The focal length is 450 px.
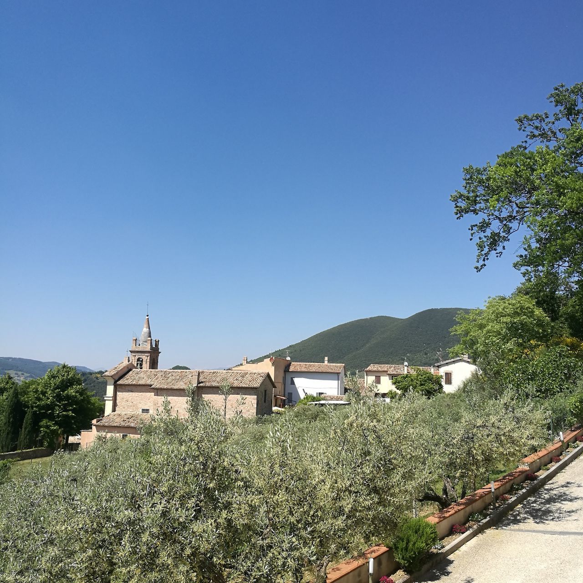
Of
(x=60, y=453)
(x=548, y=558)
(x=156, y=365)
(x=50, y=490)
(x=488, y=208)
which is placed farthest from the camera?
(x=156, y=365)

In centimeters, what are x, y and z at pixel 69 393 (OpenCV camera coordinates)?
(-2439, 1123, 4925)

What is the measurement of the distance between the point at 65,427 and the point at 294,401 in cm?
2781

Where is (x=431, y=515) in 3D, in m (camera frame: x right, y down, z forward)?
(4.00, 6.41, 12.81)

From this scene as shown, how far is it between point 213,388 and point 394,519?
122 ft

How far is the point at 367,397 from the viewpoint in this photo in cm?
1020

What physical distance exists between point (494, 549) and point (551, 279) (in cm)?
1546

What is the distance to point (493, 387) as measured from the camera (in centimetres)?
2848

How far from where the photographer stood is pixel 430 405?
2492 cm

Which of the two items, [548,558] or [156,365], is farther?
[156,365]

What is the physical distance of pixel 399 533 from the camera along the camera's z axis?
10.7 metres

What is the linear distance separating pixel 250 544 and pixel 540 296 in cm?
3236

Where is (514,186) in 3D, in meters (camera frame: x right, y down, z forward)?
(9.81, -4.62, 19.73)

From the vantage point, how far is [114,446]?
17750mm

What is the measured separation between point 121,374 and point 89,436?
22.9 feet

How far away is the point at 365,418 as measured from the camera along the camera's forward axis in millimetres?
9250

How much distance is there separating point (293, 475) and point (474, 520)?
9829mm

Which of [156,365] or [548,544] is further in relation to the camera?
[156,365]

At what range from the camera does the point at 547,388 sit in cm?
2402

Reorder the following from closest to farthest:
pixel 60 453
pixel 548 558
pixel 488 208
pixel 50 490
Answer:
1. pixel 50 490
2. pixel 548 558
3. pixel 60 453
4. pixel 488 208

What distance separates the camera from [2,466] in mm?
23094

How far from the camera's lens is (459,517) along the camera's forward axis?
13367 mm

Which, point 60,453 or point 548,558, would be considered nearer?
point 548,558
